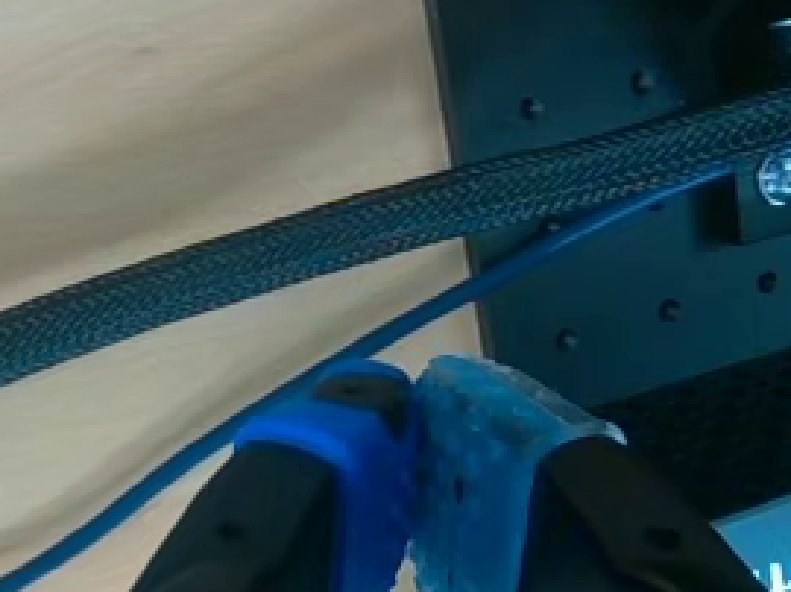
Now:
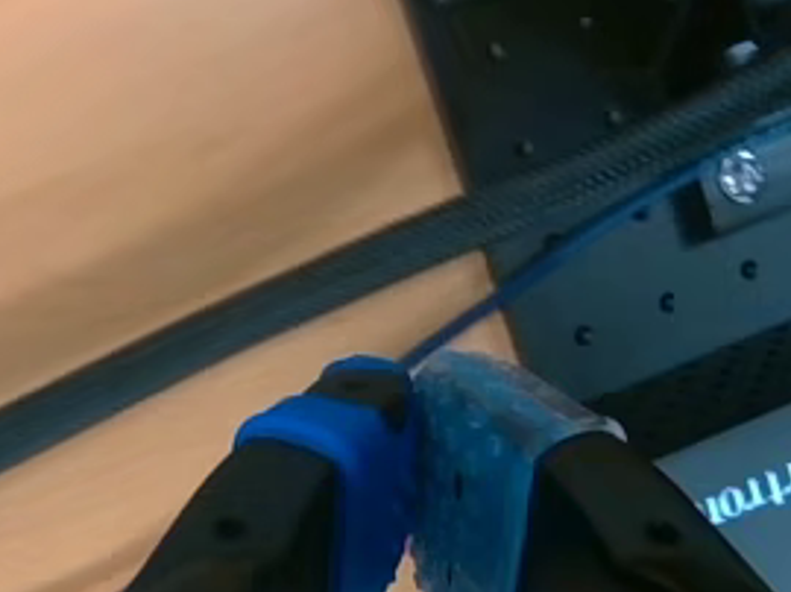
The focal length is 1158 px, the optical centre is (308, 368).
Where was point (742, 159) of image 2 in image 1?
[788, 156]
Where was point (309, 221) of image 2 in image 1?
[256, 164]
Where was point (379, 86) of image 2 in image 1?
[364, 3]
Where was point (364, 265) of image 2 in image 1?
[321, 243]
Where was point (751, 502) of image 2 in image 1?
out of view
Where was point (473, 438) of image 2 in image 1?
on the gripper
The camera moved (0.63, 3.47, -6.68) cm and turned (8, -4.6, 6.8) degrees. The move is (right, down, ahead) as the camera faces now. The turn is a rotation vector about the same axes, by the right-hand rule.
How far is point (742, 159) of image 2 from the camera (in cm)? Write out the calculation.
Match in image 1: (788, 156)
Lens distortion: small
Corrected for the turn = (788, 156) rotated by (-8, 4.6, -6.8) degrees = (870, 254)
Parallax in x = 870 - 742 = 128 px
Pixels from centre = 870 - 308 = 562 px
Depth = (focal length * move right - pixels from centre * move ahead) / parallax = (1158 * 0.63 - 562 * (-6.68)) / 128 = (729.54 - (-3754.16)) / 128 = 4483.7 / 128 = 35.0 cm
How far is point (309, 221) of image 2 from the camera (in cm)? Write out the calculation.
Match in image 1: (256, 164)
Lens distortion: small
Corrected for the turn = (256, 164) rotated by (-8, 4.6, -6.8) degrees = (335, 330)
Parallax in y = 330 - 221 = 109 px
Pixels from centre = 330 - 368 = -38 px
Depth = (focal length * move down - pixels from centre * move ahead) / parallax = (1158 * 3.47 - (-38) * (-6.68)) / 109 = (4018.26 - 253.84) / 109 = 3764.42 / 109 = 34.5 cm
